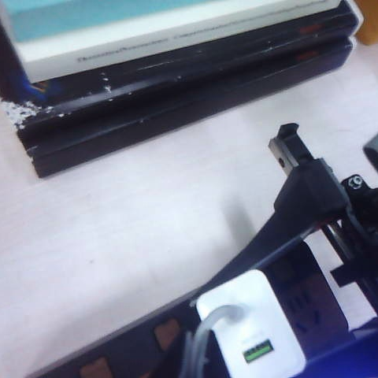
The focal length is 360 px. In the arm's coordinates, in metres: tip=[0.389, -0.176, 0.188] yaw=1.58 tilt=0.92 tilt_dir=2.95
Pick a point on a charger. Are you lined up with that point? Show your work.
Charger: at (249, 331)
Where the gripper would land if lowered vertically: (157, 333)
Gap right in the picture: about 0.031 m
Gap up in the picture: about 0.002 m
Picture right, in the arm's axes = (cos(yaw), sin(yaw)) = (cos(1.58), sin(1.58)) = (-0.009, 1.000)
Picture up, in the arm's axes = (-sin(yaw), cos(yaw)) = (-1.000, -0.009)
Move = gap right * picture right + gap up * picture up = 0.031 * (-0.009, 1.000) + 0.002 * (-1.000, -0.009) = (-0.002, 0.031) m
Target = tip + move = (0.389, -0.176) + (-0.002, 0.031) = (0.387, -0.145) m
Distance to move = sqrt((-0.002)^2 + 0.031^2) = 0.031 m
Lined up (within 0.02 m)? 0.031 >= 0.02, so no
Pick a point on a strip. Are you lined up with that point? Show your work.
Strip: at (311, 303)
Where the gripper would land if lowered vertically: (157, 333)
Gap right in the picture: about 0.100 m
Gap up in the picture: about 0.021 m
Picture right, in the arm's axes = (cos(yaw), sin(yaw)) = (cos(1.58), sin(1.58)) = (-0.009, 1.000)
Picture up, in the arm's axes = (-sin(yaw), cos(yaw)) = (-1.000, -0.009)
Move = gap right * picture right + gap up * picture up = 0.100 * (-0.009, 1.000) + 0.021 * (-1.000, -0.009) = (-0.022, 0.100) m
Target = tip + move = (0.389, -0.176) + (-0.022, 0.100) = (0.367, -0.076) m
Distance to move = sqrt((-0.022)^2 + 0.100^2) = 0.102 m
Lined up (within 0.02 m)? 0.102 >= 0.02, so no
